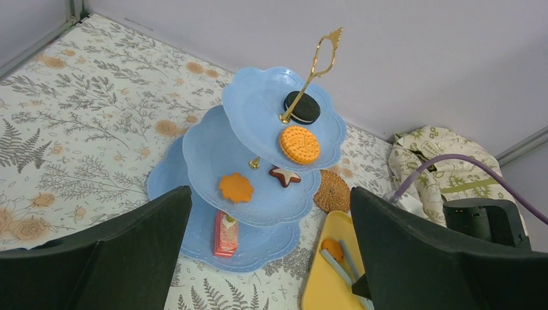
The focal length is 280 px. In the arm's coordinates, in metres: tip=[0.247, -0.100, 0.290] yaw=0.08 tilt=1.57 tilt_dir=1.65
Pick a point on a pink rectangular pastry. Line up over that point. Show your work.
Pink rectangular pastry: at (225, 248)
Going straight down, the gripper lands at: (182, 304)
Error right in the picture ~ 0.037 m
Error up in the picture ~ 0.066 m
Picture right, in the arm's axes = (cos(yaw), sin(yaw)) = (cos(0.08), sin(0.08)) = (0.997, 0.080)
Picture up, in the arm's axes = (-sin(yaw), cos(yaw)) = (-0.080, 0.997)
Move = error right * picture right + error up * picture up = 0.037 * (0.997, 0.080) + 0.066 * (-0.080, 0.997) = (0.032, 0.069) m
Target = tip + move = (0.247, -0.100) + (0.032, 0.069) = (0.279, -0.031) m
Distance to move = sqrt(0.032**2 + 0.069**2) = 0.076 m
Lined up already (within 0.02 m)? 0.076 >= 0.02, so no
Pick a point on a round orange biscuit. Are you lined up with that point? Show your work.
Round orange biscuit: at (299, 144)
Going straight down, the gripper lands at: (182, 304)
Error right in the picture ~ 0.064 m
Error up in the picture ~ 0.123 m
Picture right, in the arm's axes = (cos(yaw), sin(yaw)) = (cos(0.08), sin(0.08)) = (0.997, 0.080)
Picture up, in the arm's axes = (-sin(yaw), cos(yaw)) = (-0.080, 0.997)
Move = error right * picture right + error up * picture up = 0.064 * (0.997, 0.080) + 0.123 * (-0.080, 0.997) = (0.054, 0.128) m
Target = tip + move = (0.247, -0.100) + (0.054, 0.128) = (0.301, 0.028) m
Distance to move = sqrt(0.054**2 + 0.128**2) = 0.139 m
Lined up (within 0.02 m)? 0.139 >= 0.02, so no
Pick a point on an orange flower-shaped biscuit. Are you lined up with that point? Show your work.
Orange flower-shaped biscuit: at (234, 186)
Going straight down, the gripper lands at: (182, 304)
Error right in the picture ~ 0.021 m
Error up in the picture ~ 0.114 m
Picture right, in the arm's axes = (cos(yaw), sin(yaw)) = (cos(0.08), sin(0.08)) = (0.997, 0.080)
Picture up, in the arm's axes = (-sin(yaw), cos(yaw)) = (-0.080, 0.997)
Move = error right * picture right + error up * picture up = 0.021 * (0.997, 0.080) + 0.114 * (-0.080, 0.997) = (0.012, 0.115) m
Target = tip + move = (0.247, -0.100) + (0.012, 0.115) = (0.259, 0.015) m
Distance to move = sqrt(0.012**2 + 0.115**2) = 0.116 m
Lined up (within 0.02 m)? 0.116 >= 0.02, so no
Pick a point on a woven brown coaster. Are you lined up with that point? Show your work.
Woven brown coaster: at (331, 197)
Going straight down, the gripper lands at: (182, 304)
Error right in the picture ~ 0.253 m
Error up in the picture ~ 0.223 m
Picture right, in the arm's axes = (cos(yaw), sin(yaw)) = (cos(0.08), sin(0.08)) = (0.997, 0.080)
Picture up, in the arm's axes = (-sin(yaw), cos(yaw)) = (-0.080, 0.997)
Move = error right * picture right + error up * picture up = 0.253 * (0.997, 0.080) + 0.223 * (-0.080, 0.997) = (0.234, 0.243) m
Target = tip + move = (0.247, -0.100) + (0.234, 0.243) = (0.481, 0.143) m
Distance to move = sqrt(0.234**2 + 0.243**2) = 0.337 m
Lined up (within 0.02 m)? 0.337 >= 0.02, so no
